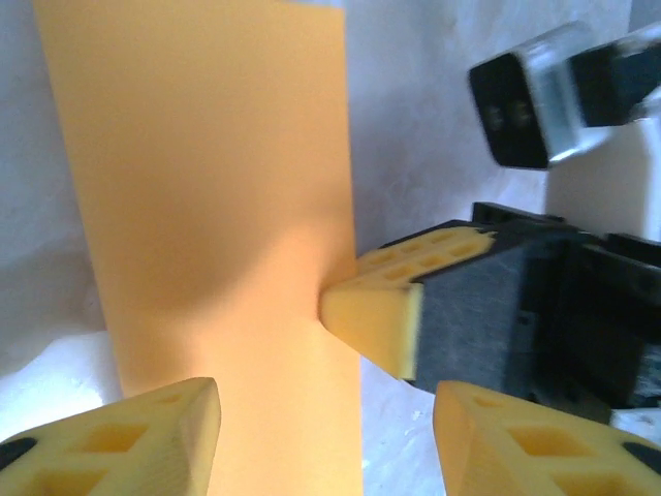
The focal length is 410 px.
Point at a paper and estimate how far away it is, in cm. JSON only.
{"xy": [207, 185], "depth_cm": 12.3}
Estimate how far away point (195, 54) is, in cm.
11.5
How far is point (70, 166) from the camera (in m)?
0.101
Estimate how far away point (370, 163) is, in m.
0.180
